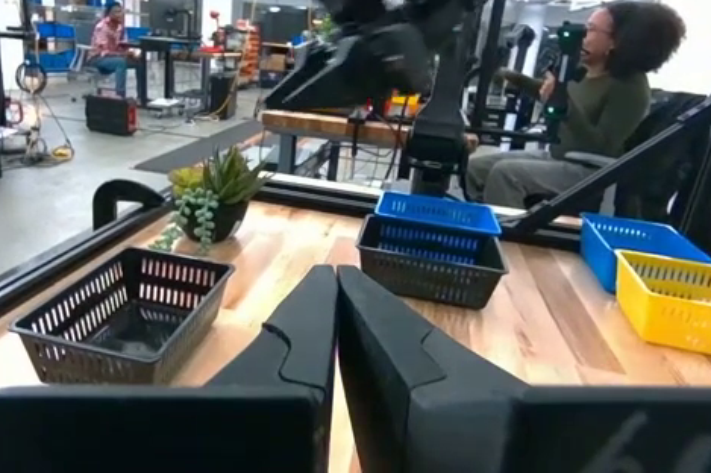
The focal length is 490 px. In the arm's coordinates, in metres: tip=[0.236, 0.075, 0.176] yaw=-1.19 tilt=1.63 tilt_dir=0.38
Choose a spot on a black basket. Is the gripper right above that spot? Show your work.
Black basket: at (434, 263)
Where the gripper would land: below the picture
Error right in the picture ~ 0.140 m
Error up in the picture ~ 0.355 m
Picture right, in the arm's axes = (cos(yaw), sin(yaw)) = (cos(-1.19), sin(-1.19)) = (0.372, -0.928)
Picture up, in the arm's axes = (-sin(yaw), cos(yaw)) = (0.928, 0.372)
Move = error right * picture right + error up * picture up = 0.140 * (0.372, -0.928) + 0.355 * (0.928, 0.372) = (0.382, 0.002) m
New position = tip + move = (0.236, 0.075) + (0.382, 0.002) = (0.618, 0.077) m
Distance to move = sqrt(0.382**2 + 0.002**2) = 0.382 m
Lined up (within 0.02 m)? 0.382 >= 0.02, so no
